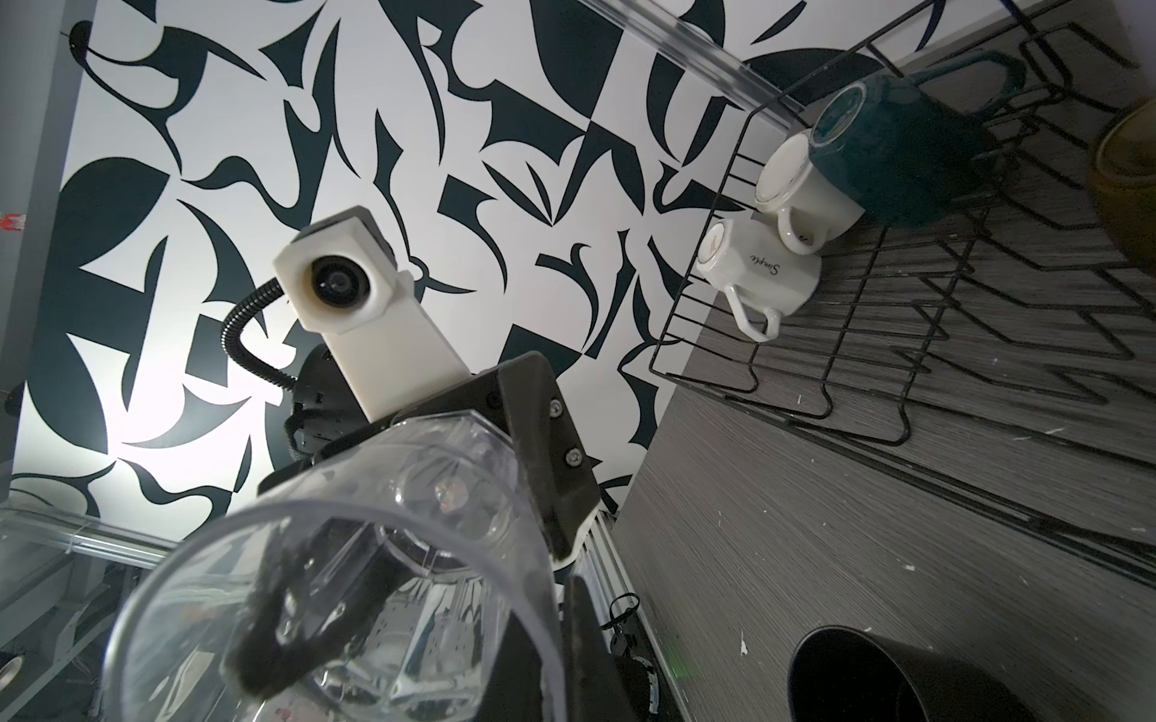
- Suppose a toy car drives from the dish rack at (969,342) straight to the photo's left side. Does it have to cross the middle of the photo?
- yes
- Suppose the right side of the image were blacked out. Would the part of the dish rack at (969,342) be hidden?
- yes
